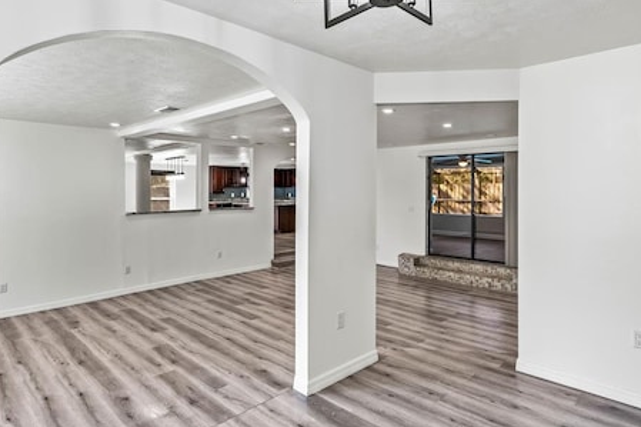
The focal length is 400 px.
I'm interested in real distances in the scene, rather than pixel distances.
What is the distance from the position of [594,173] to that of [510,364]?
1701 mm

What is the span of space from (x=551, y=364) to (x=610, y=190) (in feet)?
4.58

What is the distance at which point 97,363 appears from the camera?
3.59 metres

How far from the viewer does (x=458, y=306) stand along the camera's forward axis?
5102mm

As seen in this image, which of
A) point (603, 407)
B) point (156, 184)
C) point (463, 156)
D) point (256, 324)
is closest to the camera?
point (603, 407)

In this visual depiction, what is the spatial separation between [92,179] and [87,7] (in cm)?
452

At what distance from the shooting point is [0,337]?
4.30m

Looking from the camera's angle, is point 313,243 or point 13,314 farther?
point 13,314

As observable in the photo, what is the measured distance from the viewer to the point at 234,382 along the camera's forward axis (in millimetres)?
3173

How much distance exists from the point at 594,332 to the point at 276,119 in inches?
154

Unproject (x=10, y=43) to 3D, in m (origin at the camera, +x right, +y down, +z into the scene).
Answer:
(-1.22, -0.68, 1.60)

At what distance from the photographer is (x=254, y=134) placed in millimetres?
6370

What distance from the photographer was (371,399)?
112 inches

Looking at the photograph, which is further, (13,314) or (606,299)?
(13,314)

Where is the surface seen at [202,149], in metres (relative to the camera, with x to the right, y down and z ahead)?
(-2.01, -1.11, 6.81)

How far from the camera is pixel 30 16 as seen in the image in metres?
1.65

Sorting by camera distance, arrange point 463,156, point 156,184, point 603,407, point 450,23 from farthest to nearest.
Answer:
point 156,184 → point 463,156 → point 603,407 → point 450,23

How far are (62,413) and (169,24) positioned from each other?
2.62 m

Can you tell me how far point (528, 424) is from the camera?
2489mm

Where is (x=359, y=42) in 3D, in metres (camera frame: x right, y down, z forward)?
(0.26, -1.15, 2.59)

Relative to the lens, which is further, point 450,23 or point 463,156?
point 463,156

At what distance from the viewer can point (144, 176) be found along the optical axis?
755cm

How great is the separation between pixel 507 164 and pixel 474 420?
191 inches
